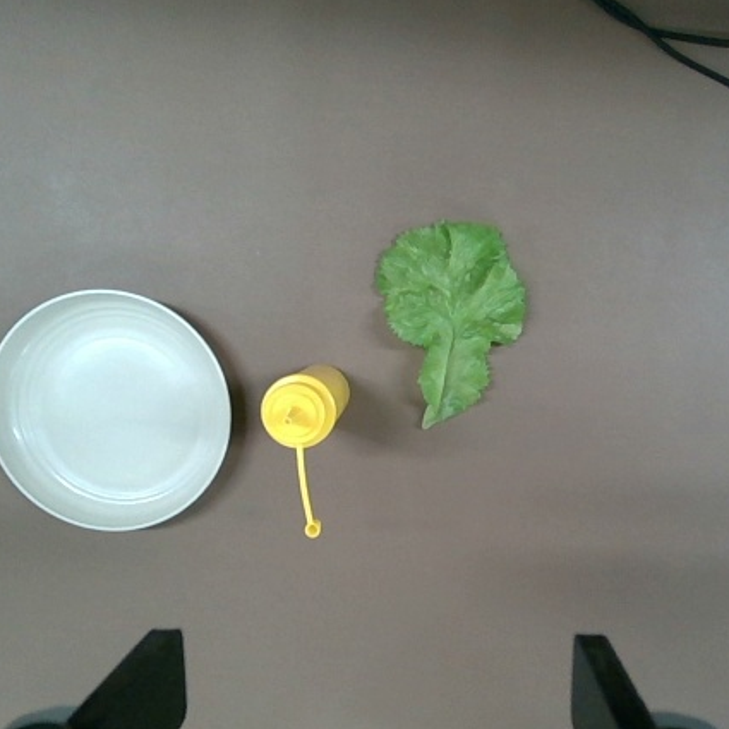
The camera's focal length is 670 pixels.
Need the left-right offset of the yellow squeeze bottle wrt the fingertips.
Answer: left by 6 cm
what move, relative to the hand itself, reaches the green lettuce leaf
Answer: right by 3 cm, up by 11 cm, forward by 39 cm
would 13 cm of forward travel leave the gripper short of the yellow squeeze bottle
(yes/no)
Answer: yes
